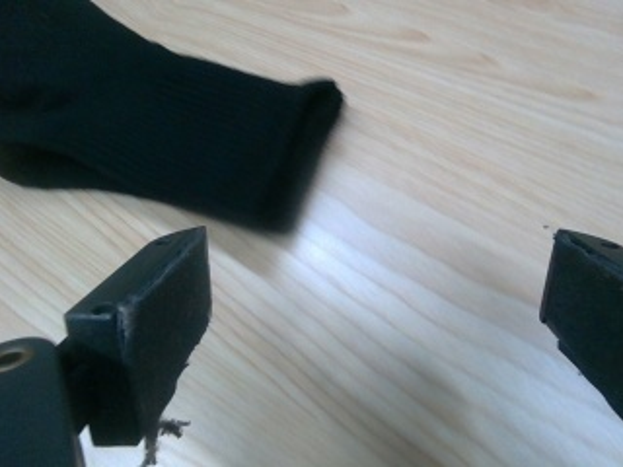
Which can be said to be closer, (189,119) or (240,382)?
(240,382)

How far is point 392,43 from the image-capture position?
218 mm

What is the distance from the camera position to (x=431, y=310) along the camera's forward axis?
0.464 ft

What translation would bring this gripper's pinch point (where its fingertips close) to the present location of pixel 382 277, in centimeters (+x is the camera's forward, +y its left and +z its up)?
(3.8, -1.0, -0.9)

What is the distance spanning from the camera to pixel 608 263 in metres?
0.075

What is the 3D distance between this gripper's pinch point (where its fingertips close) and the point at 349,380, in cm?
4.5

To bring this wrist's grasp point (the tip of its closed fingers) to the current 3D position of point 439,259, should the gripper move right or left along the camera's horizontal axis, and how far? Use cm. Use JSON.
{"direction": "right", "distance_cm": 3.1}

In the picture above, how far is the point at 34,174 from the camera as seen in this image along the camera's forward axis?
0.620 feet

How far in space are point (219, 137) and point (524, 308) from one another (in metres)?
0.135

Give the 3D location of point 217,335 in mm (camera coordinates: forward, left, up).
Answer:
(145, 32, -35)

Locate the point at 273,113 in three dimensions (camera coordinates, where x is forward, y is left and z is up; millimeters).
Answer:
(180, 16, 51)

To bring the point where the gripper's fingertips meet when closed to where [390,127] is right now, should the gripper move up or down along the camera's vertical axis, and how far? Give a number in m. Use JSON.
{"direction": "up", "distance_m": 0.054}

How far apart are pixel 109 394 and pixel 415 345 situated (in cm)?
9.5

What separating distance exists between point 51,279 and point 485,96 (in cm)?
19.7

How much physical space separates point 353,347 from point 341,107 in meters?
0.109

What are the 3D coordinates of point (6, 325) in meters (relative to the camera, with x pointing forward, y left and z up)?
(0.155, 0.107, -0.033)

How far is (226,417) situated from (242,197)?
0.078m

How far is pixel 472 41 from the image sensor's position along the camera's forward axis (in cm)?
21.3

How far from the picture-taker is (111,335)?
0.066 m

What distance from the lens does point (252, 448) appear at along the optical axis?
12.6cm

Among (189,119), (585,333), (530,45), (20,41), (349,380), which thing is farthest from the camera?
(20,41)

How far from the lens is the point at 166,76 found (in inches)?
7.91

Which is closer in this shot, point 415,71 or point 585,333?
point 585,333

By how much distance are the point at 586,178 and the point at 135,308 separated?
17.1 centimetres

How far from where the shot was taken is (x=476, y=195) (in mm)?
164

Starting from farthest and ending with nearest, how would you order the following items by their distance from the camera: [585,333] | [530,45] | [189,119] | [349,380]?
[530,45], [189,119], [349,380], [585,333]

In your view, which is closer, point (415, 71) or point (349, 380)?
point (349, 380)
